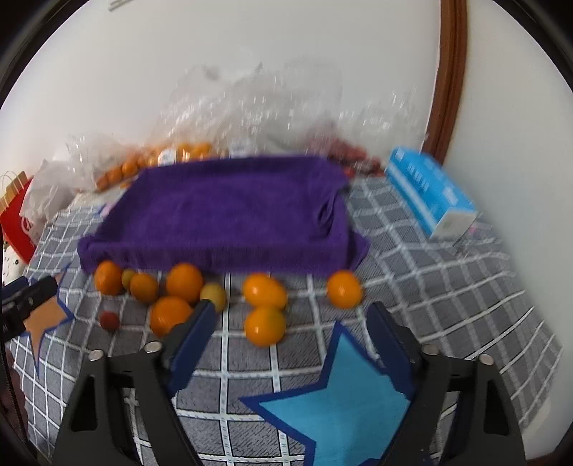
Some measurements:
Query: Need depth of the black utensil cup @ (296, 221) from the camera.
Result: I can't tell, because I don't see any black utensil cup.
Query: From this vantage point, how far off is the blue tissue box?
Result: 24.8 cm
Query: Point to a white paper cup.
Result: I don't see the white paper cup anywhere in the frame.
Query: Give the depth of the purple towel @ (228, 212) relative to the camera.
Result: 29.1 cm
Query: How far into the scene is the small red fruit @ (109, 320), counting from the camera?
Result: 15.7 cm
